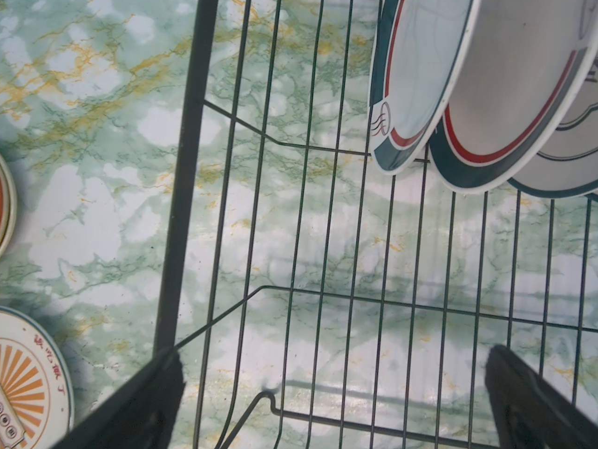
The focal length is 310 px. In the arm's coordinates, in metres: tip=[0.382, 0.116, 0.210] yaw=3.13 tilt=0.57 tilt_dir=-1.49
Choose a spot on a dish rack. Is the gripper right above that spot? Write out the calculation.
Dish rack: at (346, 282)
Going straight down, the gripper lands at: (339, 269)
Gap right in the image ≈ 0.006 m
Gap up in the image ≈ -0.011 m
Image right, in the arm's axes = (cos(yaw), sin(yaw)) = (cos(3.13), sin(3.13)) = (-1.000, 0.012)
Image up, in the arm's axes = (-sin(yaw), cos(yaw)) = (-0.012, -1.000)
Move = gap right * image right + gap up * image up = 0.006 * (-1.000, 0.012) + (-0.011) * (-0.012, -1.000) = (-0.006, 0.011) m
Goal = tip + move = (0.382, 0.116) + (-0.006, 0.011) = (0.376, 0.127) m
Distance to move = sqrt((-0.006)^2 + 0.011^2) = 0.013 m
Lined up (within 0.02 m)? 0.013 < 0.02, so yes
